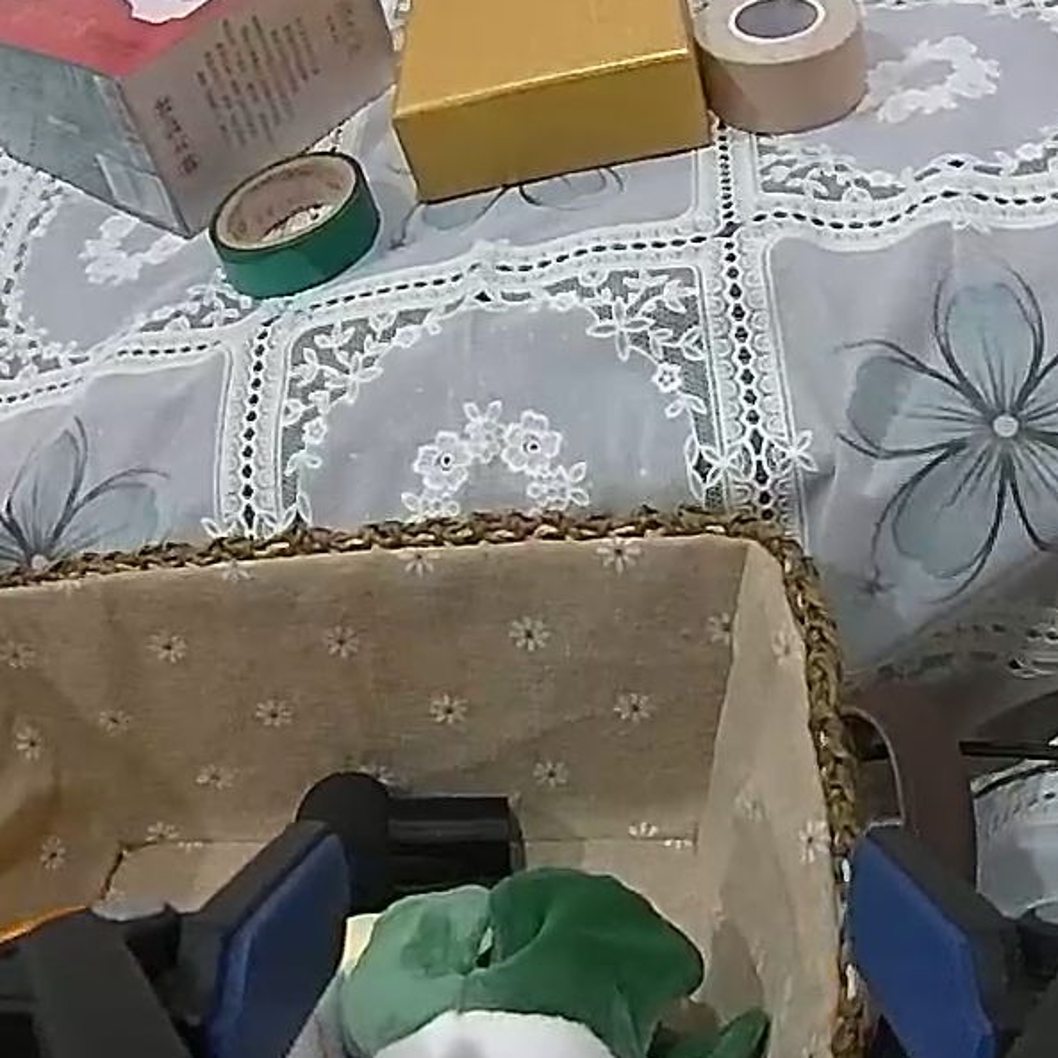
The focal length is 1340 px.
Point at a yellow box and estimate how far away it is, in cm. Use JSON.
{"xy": [546, 56], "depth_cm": 35.8}
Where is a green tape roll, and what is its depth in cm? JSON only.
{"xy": [298, 225], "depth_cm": 37.1}
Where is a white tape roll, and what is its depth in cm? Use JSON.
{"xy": [784, 49], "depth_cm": 35.2}
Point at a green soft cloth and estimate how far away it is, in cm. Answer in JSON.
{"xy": [566, 942], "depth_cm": 25.2}
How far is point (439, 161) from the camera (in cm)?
37.1
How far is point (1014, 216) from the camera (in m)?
0.315
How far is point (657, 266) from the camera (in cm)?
32.6
